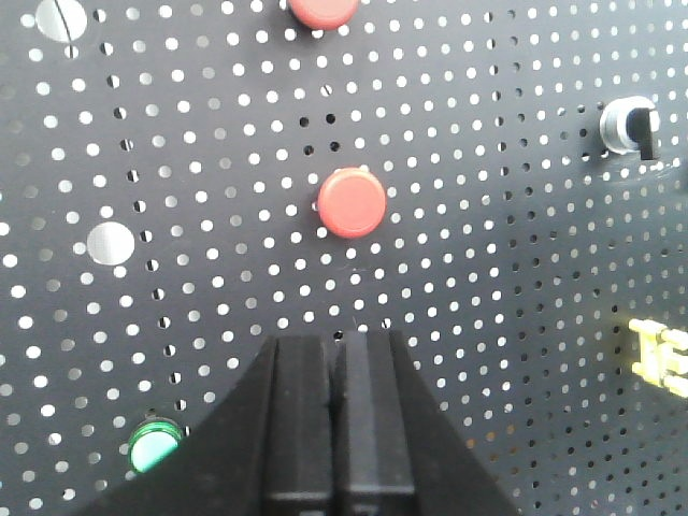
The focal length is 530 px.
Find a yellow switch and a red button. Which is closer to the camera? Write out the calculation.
Yellow switch: at (658, 350), depth ≈ 35.4 cm
Red button: at (353, 203), depth ≈ 28.7 cm
Compare the depths: 28.7 < 35.4
Closer to the camera: red button
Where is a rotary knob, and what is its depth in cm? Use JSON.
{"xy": [628, 124], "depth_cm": 34.2}
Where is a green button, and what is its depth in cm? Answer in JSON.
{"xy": [154, 445], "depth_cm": 27.6}
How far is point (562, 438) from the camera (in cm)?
38.5
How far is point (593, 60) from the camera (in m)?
0.351
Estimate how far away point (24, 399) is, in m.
0.265
